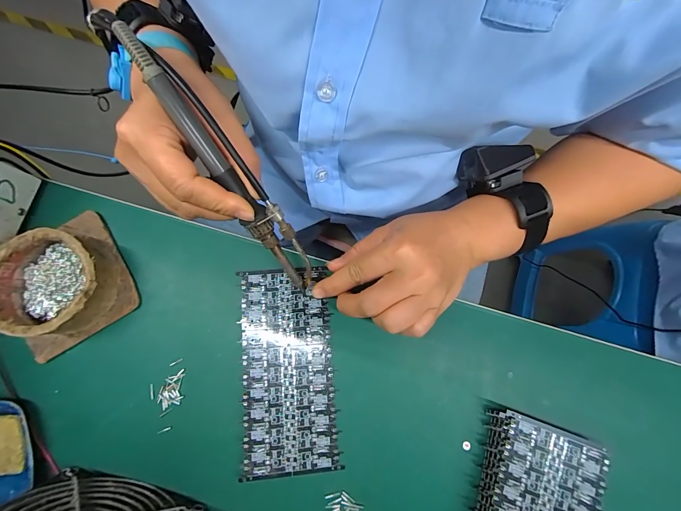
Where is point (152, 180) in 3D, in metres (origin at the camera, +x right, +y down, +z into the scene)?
(-0.123, -0.049, 0.203)

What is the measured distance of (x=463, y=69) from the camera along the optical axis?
16.2 centimetres

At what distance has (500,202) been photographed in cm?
26.8

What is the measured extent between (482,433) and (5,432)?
0.38 m

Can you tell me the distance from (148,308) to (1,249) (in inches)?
4.48

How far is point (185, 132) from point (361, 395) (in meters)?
0.24

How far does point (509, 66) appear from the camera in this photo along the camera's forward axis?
15.9 centimetres

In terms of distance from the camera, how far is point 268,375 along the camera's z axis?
0.850 feet

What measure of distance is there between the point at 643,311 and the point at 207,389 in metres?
0.73

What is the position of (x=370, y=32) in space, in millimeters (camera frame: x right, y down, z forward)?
(17, -123, 171)

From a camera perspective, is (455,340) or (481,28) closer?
(481,28)

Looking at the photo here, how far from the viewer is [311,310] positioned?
0.27m

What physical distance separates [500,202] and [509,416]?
6.79 inches

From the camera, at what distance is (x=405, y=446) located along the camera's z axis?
0.25 meters

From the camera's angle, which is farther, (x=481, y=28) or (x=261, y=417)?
(x=261, y=417)

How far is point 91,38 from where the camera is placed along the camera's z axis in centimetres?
121.5

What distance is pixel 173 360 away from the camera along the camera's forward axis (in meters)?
0.27

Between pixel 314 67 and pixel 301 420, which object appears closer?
pixel 314 67

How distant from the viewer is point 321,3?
16.6 cm

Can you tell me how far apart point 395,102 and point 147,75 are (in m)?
0.14

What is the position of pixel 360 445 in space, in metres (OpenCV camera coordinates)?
(0.016, 0.155, 0.253)
